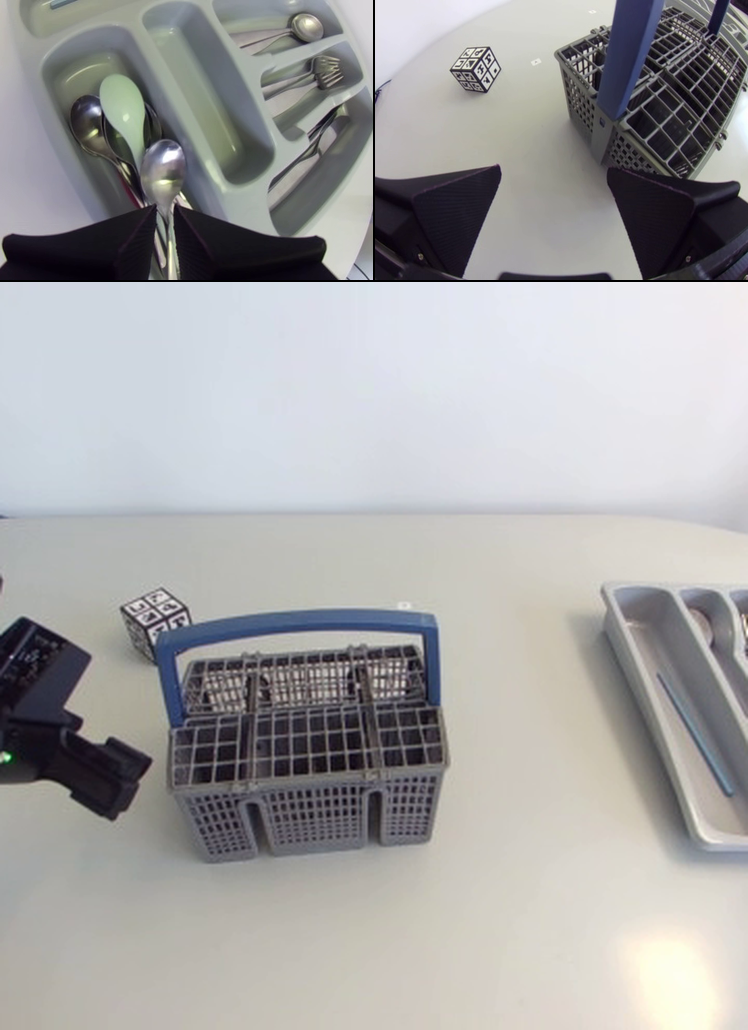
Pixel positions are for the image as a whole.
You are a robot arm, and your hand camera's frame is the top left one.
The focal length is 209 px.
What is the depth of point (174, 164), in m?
0.110
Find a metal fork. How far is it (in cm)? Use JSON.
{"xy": [323, 71], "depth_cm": 19.8}
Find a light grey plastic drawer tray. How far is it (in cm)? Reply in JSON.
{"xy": [185, 83], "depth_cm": 14.2}
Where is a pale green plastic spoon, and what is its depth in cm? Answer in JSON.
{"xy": [123, 104], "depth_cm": 11.2}
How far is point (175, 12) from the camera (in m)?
0.118
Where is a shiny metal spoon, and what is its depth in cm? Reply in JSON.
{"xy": [163, 170], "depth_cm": 10.8}
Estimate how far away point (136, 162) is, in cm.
11.8
